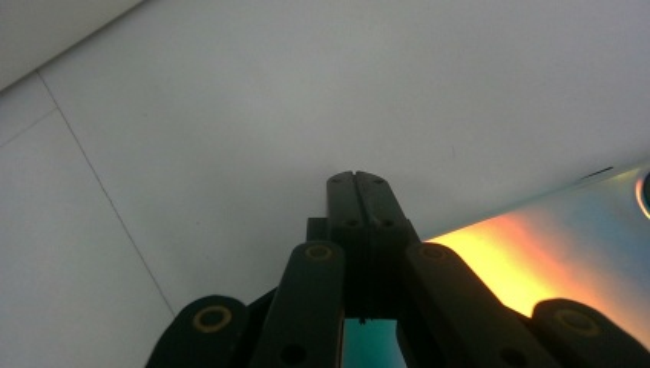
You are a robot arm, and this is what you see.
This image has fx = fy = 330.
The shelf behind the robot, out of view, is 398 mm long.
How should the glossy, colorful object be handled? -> Gently, by its edges, to avoid scratches
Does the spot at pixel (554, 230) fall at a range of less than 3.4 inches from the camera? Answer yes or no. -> no
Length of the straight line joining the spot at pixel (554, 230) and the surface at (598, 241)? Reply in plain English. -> The surface at (598, 241) lies at a distance from the spot at pixel (554, 230) of about 0.5 inches.
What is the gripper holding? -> Nothing, its jaws are closed
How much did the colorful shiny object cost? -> Can't tell from the photo
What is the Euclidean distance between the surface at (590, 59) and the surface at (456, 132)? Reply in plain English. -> The vector from the surface at (590, 59) to the surface at (456, 132) has a length of 2.2 inches.
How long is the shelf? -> 398 mm
